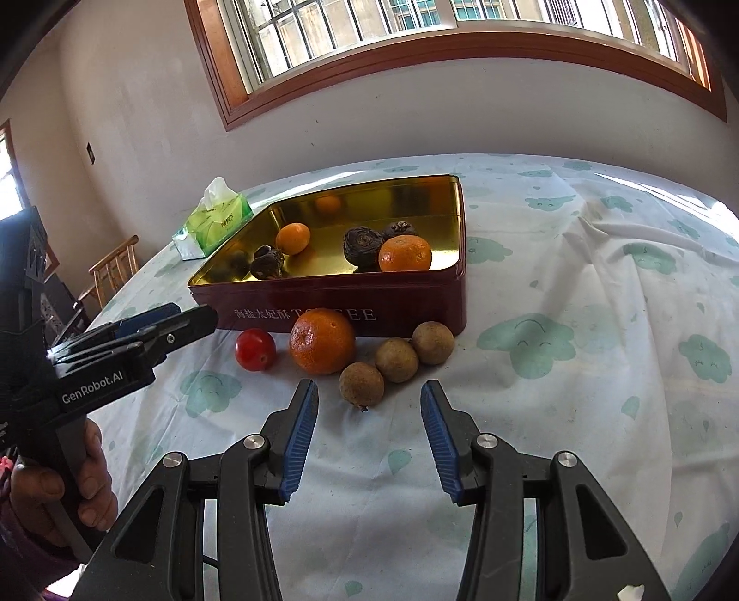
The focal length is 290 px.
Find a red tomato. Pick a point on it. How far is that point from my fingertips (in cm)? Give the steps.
Where the fingertips would meet: pixel (370, 393), depth ≈ 12.9 cm
Red tomato: pixel (255, 349), depth ≈ 18.0 cm
Forward = object depth − fingertip depth = 18.0 − 12.9 = 5.1 cm
Right of the fingertips ≈ -7.7 cm
Down from the fingertips ≈ -1.3 cm
Total distance = √(forward² + right² + down²) = √(5.1² + (-7.7)² + (-1.3)²) = 9.3 cm
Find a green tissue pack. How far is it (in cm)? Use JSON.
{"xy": [213, 222], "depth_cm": 39.9}
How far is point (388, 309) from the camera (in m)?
0.170
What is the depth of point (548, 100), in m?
0.384
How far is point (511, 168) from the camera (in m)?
0.385
